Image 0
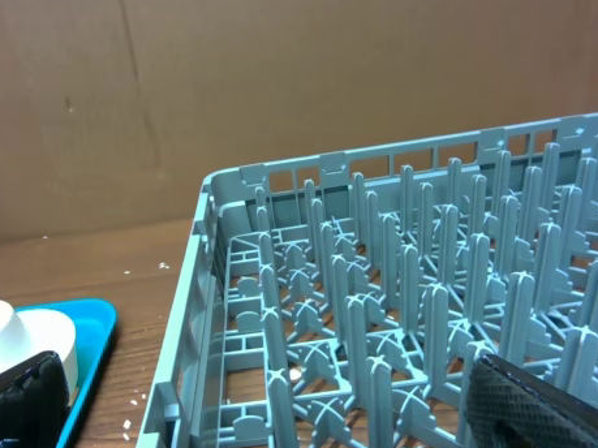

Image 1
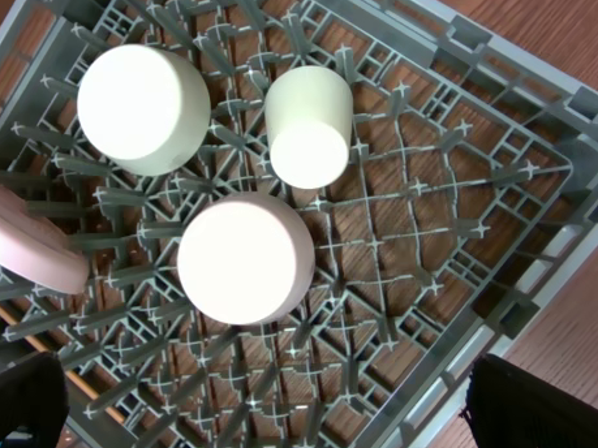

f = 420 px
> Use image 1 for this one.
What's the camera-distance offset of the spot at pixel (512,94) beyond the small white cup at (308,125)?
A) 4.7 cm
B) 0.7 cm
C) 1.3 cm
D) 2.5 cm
A
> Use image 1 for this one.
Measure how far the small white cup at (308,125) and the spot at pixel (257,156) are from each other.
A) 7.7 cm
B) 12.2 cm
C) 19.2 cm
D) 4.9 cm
B
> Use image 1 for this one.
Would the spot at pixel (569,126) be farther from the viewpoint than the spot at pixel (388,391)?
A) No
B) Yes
A
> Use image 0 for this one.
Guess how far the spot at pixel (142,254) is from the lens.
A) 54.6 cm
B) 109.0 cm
A
